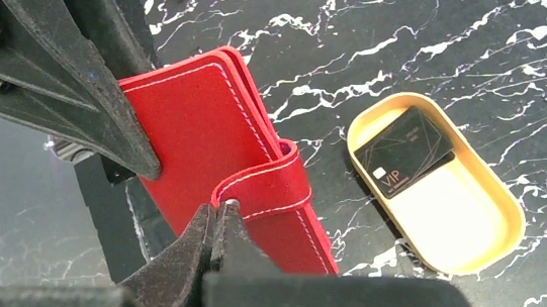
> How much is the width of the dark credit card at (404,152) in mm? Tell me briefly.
Something like 84 mm.
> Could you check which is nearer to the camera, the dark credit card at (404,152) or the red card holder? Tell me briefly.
That would be the red card holder.
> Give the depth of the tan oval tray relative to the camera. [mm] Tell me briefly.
447 mm.
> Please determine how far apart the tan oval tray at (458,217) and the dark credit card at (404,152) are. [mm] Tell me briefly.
Around 85 mm.
